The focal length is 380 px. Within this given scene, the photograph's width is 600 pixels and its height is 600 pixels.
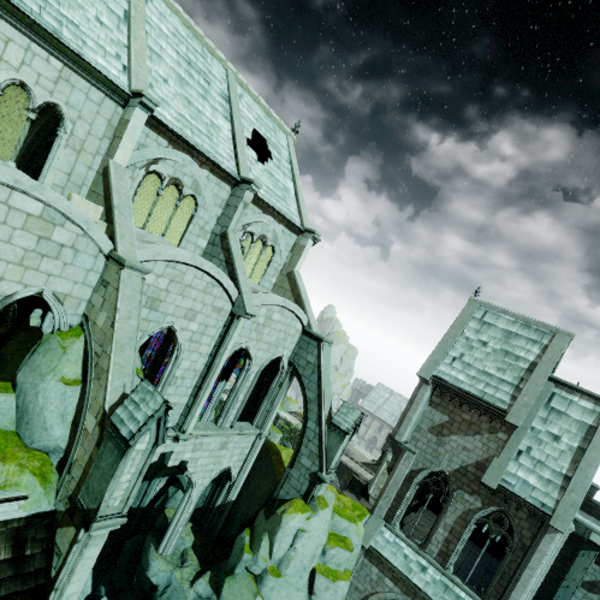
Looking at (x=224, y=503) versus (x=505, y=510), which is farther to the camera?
(x=224, y=503)

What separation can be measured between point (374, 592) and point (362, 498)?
6.02m

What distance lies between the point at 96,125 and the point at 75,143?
99 centimetres

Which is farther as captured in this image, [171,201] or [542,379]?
[171,201]

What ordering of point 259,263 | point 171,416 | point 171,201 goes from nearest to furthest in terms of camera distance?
point 171,416 → point 259,263 → point 171,201

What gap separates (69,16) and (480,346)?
2328 centimetres

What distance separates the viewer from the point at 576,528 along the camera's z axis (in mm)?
19467

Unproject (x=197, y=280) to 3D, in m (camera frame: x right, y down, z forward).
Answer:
(-3.96, -0.70, 14.72)

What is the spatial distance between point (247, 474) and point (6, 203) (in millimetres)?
17515

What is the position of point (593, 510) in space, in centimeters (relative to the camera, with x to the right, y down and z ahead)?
(1683, 1218, 2215)

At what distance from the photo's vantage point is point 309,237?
22.7 m

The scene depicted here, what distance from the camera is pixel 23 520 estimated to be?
931 cm

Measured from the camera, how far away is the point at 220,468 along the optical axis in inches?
777

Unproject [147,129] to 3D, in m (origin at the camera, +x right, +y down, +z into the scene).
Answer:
(-5.82, -6.42, 14.78)

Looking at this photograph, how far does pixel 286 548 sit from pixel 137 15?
77.5 ft

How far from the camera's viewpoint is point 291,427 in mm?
53854

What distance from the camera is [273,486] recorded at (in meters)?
20.8

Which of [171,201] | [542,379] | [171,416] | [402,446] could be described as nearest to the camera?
[171,416]

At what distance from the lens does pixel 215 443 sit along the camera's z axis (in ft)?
61.3

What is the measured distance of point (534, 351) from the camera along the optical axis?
69.2 ft

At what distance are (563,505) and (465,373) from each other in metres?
7.19

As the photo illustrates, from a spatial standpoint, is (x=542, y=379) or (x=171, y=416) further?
(x=542, y=379)

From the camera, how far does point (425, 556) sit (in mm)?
19766
